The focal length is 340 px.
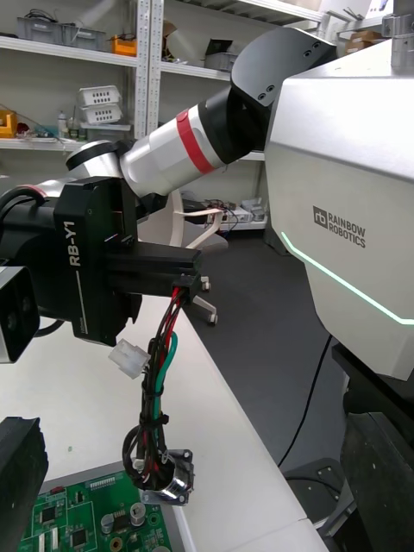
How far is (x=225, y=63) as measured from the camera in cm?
280.8

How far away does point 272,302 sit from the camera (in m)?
2.626

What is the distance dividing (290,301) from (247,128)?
2349 millimetres

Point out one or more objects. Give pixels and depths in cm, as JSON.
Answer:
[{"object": "round metal socket", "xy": [172, 488], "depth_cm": 20.2}]

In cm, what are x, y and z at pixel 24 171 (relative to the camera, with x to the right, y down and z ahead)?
(-141.8, -81.8, 265.3)

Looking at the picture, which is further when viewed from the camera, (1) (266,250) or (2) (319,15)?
(1) (266,250)

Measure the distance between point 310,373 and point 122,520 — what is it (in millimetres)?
1839

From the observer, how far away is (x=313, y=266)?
1.075 feet

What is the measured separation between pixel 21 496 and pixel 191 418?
51.9 cm

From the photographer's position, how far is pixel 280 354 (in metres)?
2.085

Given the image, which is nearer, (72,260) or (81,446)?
(72,260)

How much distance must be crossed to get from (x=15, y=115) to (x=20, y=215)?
2.956m

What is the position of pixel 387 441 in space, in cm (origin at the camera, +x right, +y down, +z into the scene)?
(4.7, 4.3, 8.6)

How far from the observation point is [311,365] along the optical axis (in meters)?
2.014

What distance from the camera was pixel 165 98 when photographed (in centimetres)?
290.8

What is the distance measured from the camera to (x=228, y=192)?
147.72 inches

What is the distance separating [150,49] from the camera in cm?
251.8

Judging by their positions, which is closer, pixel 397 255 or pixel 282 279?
pixel 397 255
